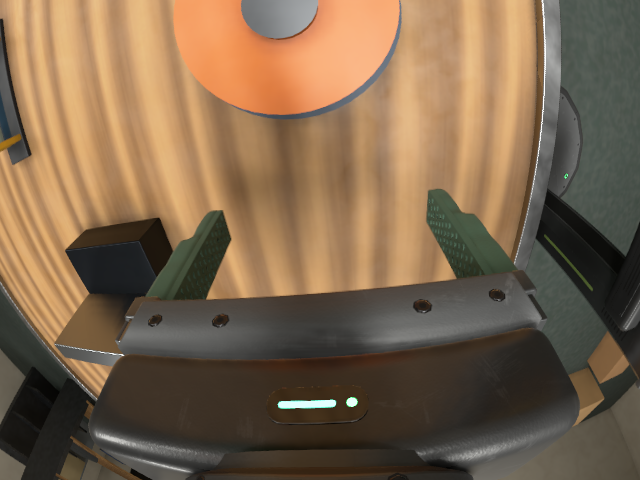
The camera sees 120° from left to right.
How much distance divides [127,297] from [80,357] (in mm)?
92

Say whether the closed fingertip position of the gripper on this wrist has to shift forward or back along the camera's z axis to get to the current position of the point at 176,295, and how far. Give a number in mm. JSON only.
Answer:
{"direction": "back", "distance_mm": 59}

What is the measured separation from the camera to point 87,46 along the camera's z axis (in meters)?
0.201

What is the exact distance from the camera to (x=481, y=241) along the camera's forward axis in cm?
10.8

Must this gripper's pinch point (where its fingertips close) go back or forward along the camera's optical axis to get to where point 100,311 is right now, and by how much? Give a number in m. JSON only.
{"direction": "forward", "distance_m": 0.118}

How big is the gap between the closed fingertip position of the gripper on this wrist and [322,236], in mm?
157

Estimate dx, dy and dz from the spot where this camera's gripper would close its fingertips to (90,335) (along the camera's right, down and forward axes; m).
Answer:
(-0.247, 0.115, 0.086)

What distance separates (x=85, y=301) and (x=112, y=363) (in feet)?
0.376

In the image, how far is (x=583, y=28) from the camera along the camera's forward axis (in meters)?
0.720

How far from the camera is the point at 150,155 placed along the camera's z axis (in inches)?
10.65

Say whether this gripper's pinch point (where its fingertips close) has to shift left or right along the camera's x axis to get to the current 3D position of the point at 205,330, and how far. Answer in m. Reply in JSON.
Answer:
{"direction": "left", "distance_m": 0.032}

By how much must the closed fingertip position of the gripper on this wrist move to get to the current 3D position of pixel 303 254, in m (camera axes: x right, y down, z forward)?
(-0.021, 0.030, 0.170)

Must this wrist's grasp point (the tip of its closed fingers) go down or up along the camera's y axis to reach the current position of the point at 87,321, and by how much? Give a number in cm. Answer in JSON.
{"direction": "down", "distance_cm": 10.6}

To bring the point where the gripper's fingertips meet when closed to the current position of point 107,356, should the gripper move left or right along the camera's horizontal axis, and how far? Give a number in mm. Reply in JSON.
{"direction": "left", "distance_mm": 211}

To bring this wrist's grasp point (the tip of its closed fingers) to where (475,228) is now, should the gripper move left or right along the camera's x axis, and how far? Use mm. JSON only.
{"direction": "right", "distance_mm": 62}

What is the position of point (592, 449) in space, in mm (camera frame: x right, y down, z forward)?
(4692, 3608, 2821)

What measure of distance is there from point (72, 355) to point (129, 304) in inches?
3.80

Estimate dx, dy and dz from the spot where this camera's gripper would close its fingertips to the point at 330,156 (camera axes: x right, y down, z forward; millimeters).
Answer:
(7, -63, 110)

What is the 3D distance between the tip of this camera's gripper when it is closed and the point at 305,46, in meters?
0.119

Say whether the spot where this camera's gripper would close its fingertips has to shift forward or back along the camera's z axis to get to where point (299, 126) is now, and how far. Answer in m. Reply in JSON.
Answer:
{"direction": "forward", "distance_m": 0.095}
